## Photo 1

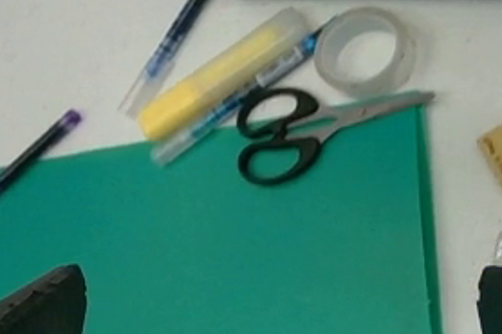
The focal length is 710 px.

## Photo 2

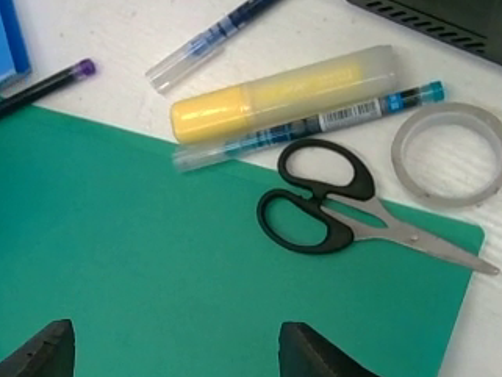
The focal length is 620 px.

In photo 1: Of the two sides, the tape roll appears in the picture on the right.
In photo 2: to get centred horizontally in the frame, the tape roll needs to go left.
